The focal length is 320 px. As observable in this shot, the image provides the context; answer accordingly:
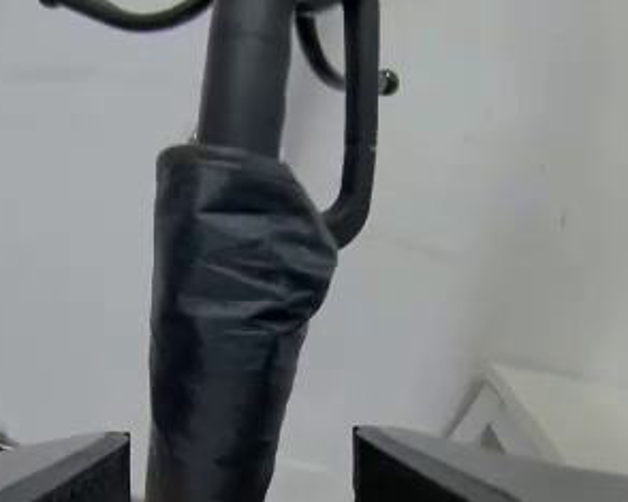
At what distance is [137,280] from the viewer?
0.491 meters

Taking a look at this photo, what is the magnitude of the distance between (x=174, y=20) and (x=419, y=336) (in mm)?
538

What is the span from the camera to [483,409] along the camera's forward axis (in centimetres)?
49.2

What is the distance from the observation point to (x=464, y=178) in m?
0.484

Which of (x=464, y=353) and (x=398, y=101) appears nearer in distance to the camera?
(x=398, y=101)

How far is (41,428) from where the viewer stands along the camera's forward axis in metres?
0.563

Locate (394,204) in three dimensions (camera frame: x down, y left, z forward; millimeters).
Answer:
(-70, -121, 491)

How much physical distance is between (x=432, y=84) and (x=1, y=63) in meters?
0.736

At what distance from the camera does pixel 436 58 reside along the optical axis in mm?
442

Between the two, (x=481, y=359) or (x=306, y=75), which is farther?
(x=481, y=359)

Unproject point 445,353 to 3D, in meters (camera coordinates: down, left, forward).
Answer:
(0.174, -0.233, 0.546)

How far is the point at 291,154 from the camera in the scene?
46.6 cm

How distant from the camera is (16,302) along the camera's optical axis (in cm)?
47.9

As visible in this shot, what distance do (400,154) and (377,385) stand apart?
385 millimetres

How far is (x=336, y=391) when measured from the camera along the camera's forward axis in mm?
555

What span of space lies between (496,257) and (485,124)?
0.206m

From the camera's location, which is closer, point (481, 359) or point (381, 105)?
point (381, 105)
